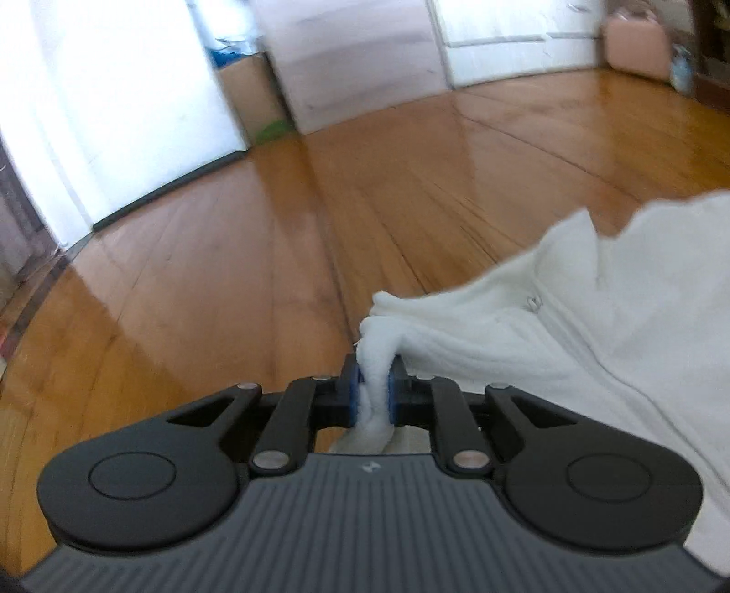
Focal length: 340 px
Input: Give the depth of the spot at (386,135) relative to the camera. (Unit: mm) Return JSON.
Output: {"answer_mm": 561}
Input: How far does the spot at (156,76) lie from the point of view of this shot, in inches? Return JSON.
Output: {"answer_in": 27.5}
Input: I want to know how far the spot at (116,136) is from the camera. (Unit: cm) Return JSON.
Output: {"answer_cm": 79.4}
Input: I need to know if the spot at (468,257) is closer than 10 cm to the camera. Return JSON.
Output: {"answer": false}
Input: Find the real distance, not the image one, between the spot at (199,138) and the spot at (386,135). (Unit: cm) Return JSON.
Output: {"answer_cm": 64.0}
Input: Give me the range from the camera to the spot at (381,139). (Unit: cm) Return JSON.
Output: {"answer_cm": 55.1}
